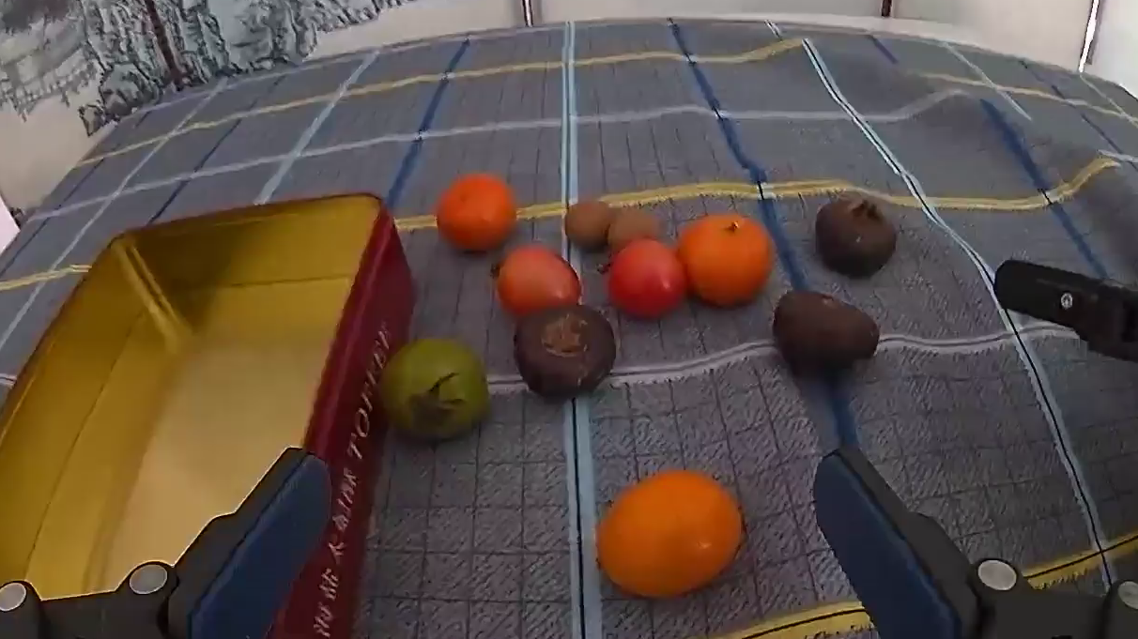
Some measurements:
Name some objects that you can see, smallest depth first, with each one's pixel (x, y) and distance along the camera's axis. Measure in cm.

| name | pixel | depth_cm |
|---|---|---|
| orange fruit | [670, 533] | 13.9 |
| green fruit | [432, 389] | 18.3 |
| dark brown avocado | [814, 332] | 19.2 |
| orange fruit | [727, 259] | 22.3 |
| red tomato | [531, 278] | 22.5 |
| red tomato | [646, 279] | 22.5 |
| orange fruit | [477, 212] | 26.4 |

